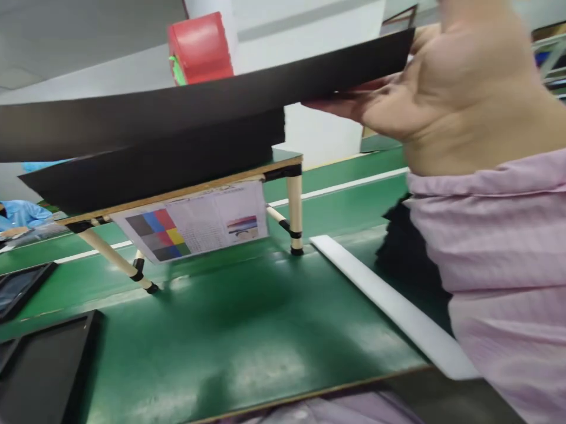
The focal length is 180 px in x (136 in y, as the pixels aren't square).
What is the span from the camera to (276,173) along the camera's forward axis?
0.38 m

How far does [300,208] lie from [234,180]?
19.6 centimetres

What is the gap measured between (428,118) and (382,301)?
0.48 m

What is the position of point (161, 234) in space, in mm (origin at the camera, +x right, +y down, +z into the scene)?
(-255, 68, 344)

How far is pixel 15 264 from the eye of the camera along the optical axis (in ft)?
2.75

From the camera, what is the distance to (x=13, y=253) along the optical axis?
0.77 metres

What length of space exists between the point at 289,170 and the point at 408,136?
0.21 meters

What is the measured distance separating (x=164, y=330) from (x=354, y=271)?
1.762ft

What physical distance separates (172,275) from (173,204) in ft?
1.60

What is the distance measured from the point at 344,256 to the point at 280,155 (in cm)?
40.1

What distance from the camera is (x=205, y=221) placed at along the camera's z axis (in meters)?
0.37

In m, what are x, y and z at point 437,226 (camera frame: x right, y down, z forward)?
(0.114, 0.015, 0.213)

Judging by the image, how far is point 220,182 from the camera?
334 mm

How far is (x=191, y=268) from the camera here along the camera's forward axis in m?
0.57

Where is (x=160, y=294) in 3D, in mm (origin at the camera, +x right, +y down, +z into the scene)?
(-364, 353, 494)

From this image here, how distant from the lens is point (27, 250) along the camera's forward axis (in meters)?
0.81

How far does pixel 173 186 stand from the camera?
29.5cm

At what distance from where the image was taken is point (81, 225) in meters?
0.25
